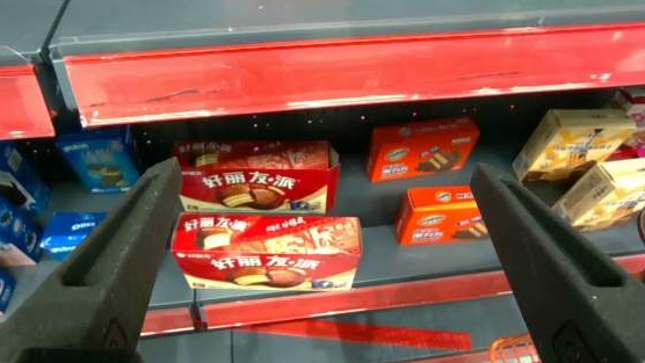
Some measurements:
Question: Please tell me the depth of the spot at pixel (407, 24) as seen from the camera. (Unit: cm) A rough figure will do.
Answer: About 24 centimetres

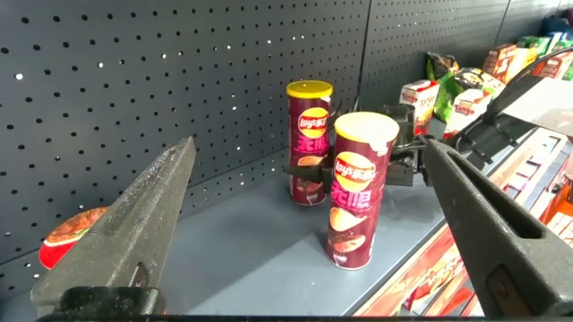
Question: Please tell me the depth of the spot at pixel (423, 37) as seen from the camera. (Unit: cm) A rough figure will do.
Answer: About 82 centimetres

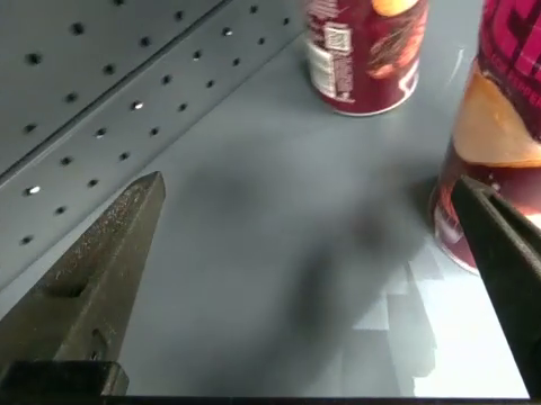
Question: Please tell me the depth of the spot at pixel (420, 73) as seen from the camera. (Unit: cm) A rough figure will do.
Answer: About 24 centimetres

